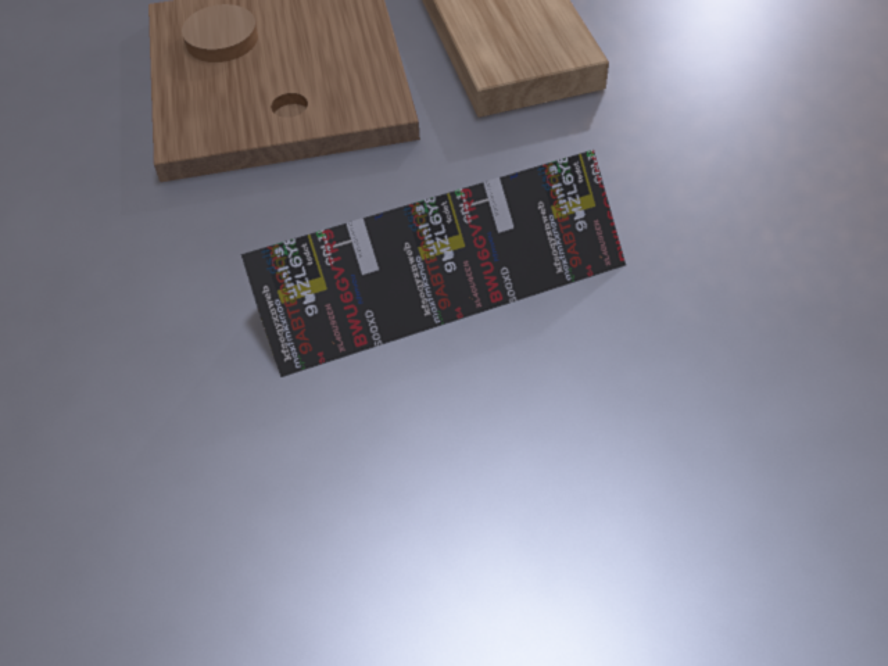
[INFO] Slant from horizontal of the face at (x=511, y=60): 0°
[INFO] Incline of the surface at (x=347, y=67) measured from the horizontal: 0°
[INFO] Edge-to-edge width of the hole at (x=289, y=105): 1.8 cm
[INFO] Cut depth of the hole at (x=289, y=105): 0.7 cm
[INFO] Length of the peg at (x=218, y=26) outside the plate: 0.8 cm
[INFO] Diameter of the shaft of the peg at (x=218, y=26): 3.7 cm
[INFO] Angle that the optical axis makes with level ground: 53°
